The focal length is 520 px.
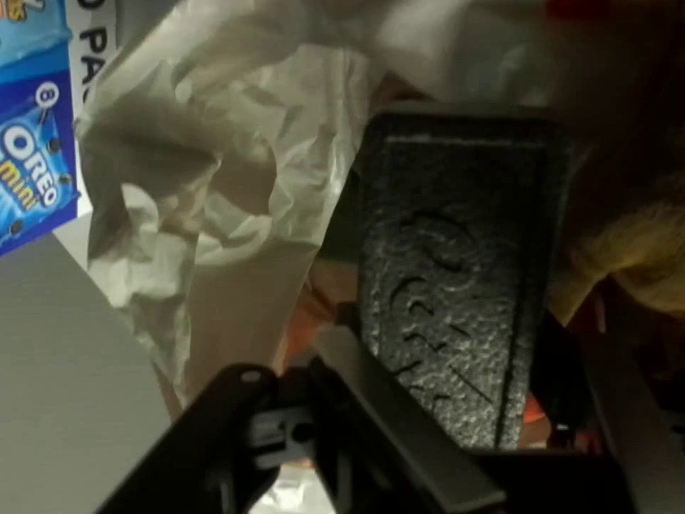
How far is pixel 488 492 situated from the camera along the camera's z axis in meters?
0.073

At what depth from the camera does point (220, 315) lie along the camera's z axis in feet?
0.653

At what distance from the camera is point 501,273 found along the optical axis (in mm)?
133

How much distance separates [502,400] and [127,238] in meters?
0.142

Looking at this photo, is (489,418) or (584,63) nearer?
(489,418)

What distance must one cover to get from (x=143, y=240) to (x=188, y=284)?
23 millimetres

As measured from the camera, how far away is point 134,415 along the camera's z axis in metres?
0.580

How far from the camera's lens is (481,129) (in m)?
0.123

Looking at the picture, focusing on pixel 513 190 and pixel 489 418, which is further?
pixel 489 418

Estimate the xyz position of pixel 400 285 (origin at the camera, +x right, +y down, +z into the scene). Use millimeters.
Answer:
(15, 8, 137)

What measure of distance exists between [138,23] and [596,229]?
0.272 meters

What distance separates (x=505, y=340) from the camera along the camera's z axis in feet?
0.455

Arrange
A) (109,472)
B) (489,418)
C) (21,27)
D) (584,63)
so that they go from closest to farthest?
(489,418) < (584,63) < (21,27) < (109,472)

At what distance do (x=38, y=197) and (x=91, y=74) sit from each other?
7.7cm

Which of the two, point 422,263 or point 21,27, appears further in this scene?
point 21,27

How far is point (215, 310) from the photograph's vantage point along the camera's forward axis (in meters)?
0.199

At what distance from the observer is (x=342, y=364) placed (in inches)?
4.75

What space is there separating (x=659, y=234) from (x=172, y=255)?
0.168 metres

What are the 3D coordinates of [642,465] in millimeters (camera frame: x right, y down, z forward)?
(47, 33, 82)

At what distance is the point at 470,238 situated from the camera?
131 mm

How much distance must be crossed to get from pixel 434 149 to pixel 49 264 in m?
0.538

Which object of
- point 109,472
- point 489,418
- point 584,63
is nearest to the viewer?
point 489,418

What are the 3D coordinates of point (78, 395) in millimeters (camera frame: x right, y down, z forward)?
(-281, 148, 558)
